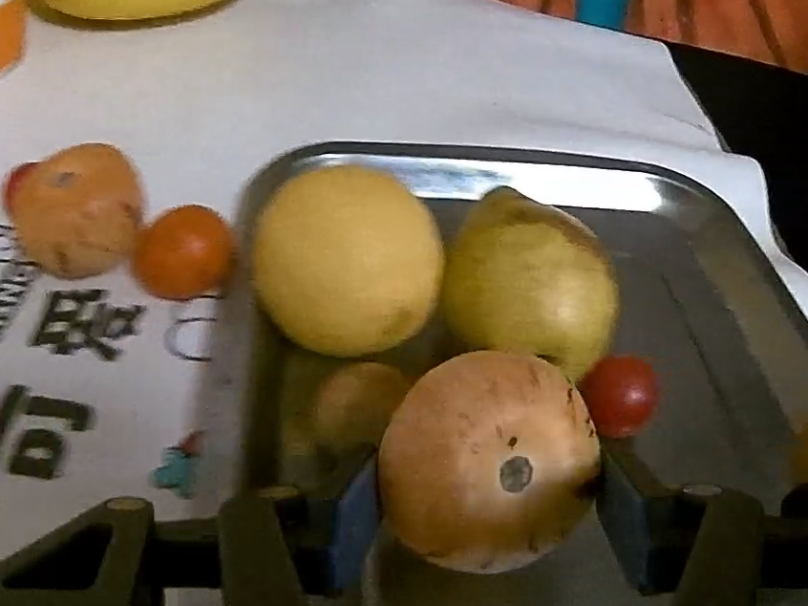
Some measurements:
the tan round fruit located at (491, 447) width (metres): 0.046
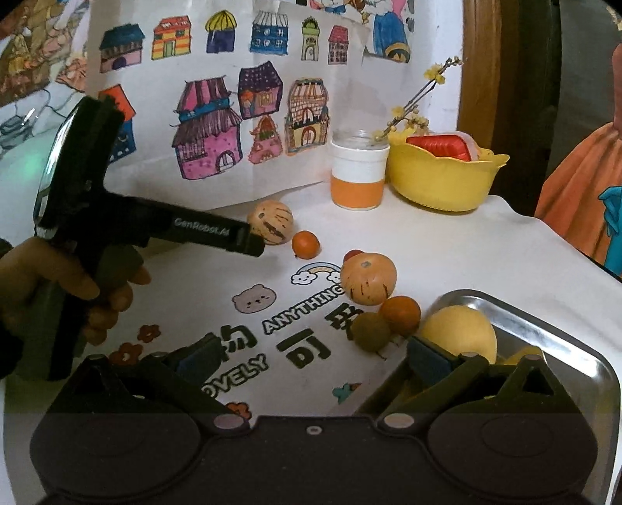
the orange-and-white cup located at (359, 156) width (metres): 0.073
